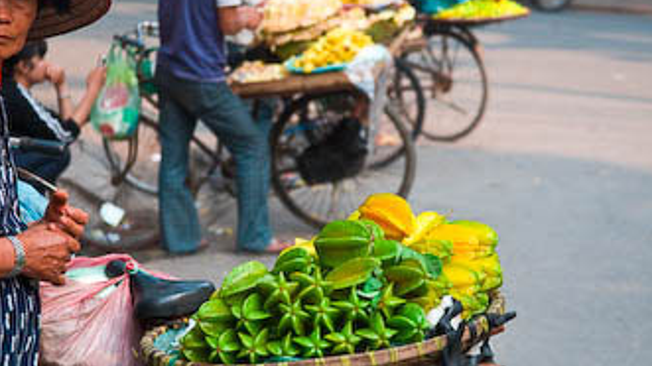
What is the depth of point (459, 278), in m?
2.795
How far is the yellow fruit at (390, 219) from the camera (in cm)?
297.5
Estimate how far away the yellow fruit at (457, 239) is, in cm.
292.0
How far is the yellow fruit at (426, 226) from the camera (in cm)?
297.6
